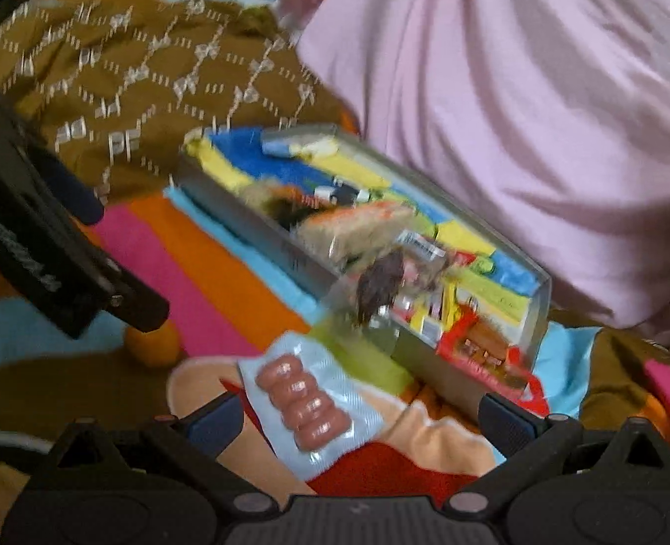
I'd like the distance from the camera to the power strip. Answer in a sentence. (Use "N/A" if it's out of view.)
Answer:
N/A
Point to a pink sheet. (Use "N/A" if it's out of view.)
Answer:
(x=531, y=110)
Any orange in view? (yes/no)
Answer:
yes
Where in the image can you see a sausage pack? (Use "N/A" if it's out of view.)
Answer:
(x=304, y=406)
